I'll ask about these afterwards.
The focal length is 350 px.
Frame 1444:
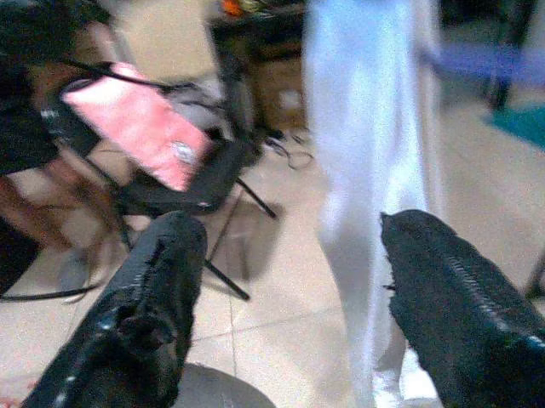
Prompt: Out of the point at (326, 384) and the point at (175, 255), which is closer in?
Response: The point at (175, 255).

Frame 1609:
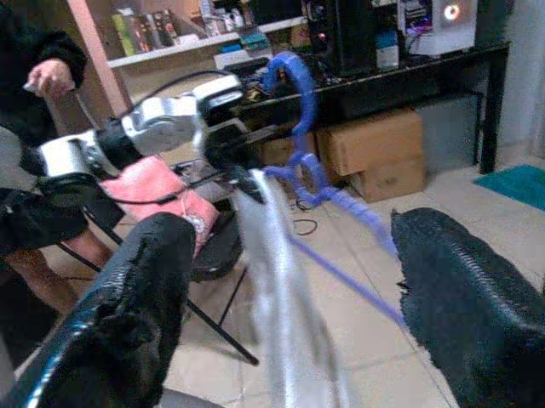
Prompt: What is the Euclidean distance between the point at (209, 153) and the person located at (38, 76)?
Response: About 76.4 centimetres.

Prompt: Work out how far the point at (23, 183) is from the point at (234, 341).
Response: About 82.7 centimetres.

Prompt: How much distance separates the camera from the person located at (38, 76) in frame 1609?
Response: About 89.6 centimetres.

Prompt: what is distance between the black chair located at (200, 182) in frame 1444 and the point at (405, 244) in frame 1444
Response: About 93.5 centimetres.

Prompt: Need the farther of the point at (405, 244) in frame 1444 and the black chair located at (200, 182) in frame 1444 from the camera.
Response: The black chair located at (200, 182) in frame 1444.

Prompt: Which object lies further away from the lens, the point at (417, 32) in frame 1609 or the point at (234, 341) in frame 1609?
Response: The point at (417, 32) in frame 1609.

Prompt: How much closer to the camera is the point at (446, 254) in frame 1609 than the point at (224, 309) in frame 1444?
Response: 102.8 centimetres.

